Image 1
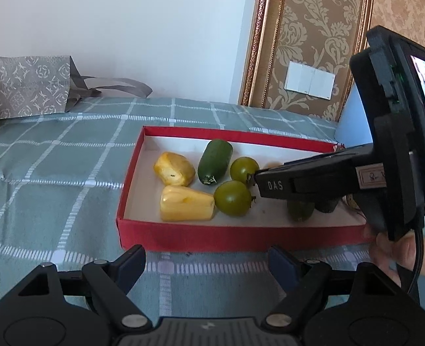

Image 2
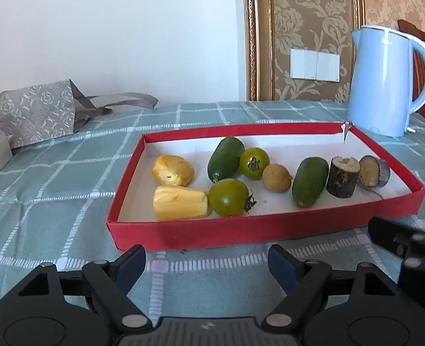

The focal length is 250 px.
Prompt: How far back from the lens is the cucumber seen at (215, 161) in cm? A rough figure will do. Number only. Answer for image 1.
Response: 27

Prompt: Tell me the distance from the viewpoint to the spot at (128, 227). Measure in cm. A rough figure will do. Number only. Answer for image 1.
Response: 17

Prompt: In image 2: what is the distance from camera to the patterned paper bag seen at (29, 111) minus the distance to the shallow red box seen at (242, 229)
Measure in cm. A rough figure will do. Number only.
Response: 23

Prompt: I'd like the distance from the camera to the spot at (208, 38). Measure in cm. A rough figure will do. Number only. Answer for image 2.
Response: 68

